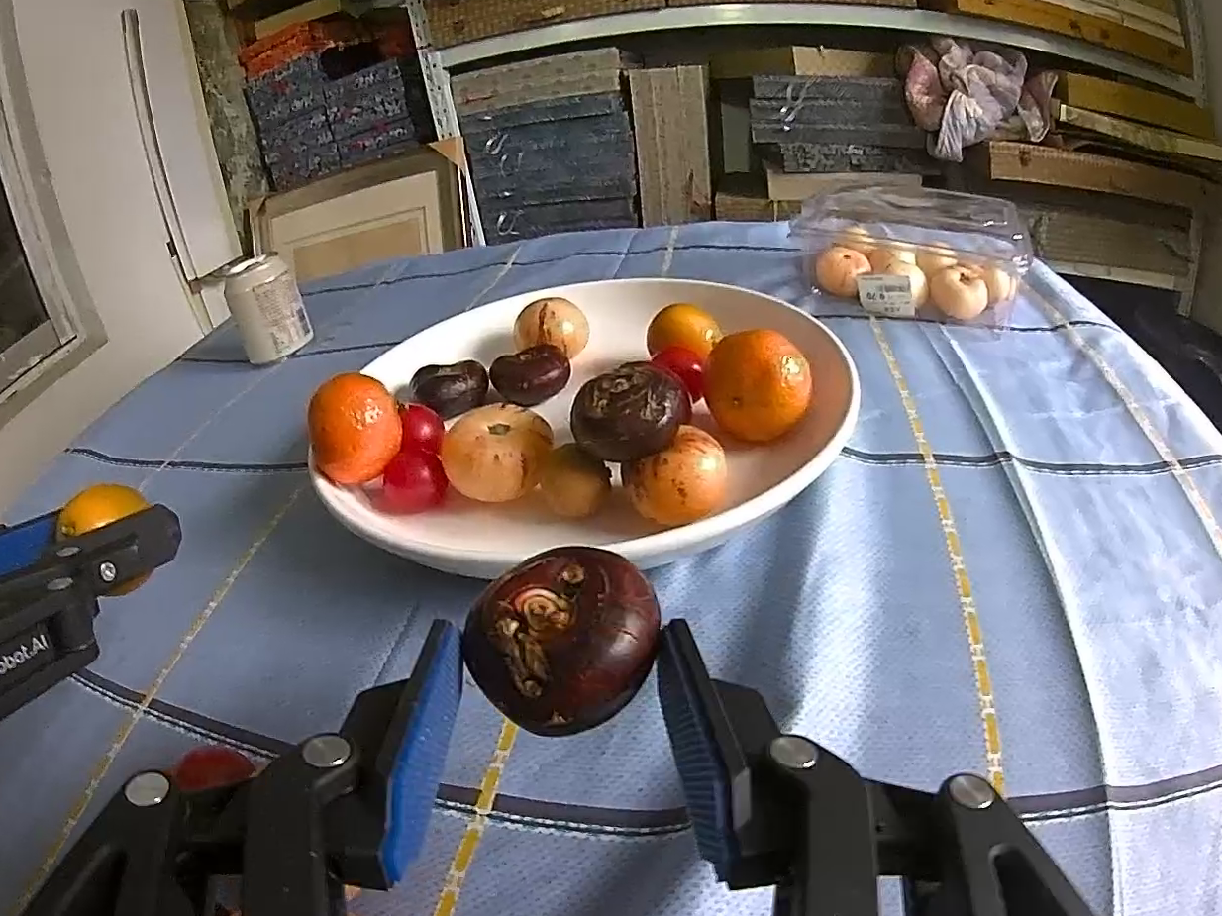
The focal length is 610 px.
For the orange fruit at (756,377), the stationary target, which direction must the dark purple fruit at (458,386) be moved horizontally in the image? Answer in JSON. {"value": "right"}
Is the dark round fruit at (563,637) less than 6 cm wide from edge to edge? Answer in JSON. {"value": true}
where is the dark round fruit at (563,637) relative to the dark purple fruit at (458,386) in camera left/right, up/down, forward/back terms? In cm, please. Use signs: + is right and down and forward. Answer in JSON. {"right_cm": 5.3, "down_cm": 8.1, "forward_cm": -20.1}
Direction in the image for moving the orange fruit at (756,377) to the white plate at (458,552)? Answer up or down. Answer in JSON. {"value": "down"}
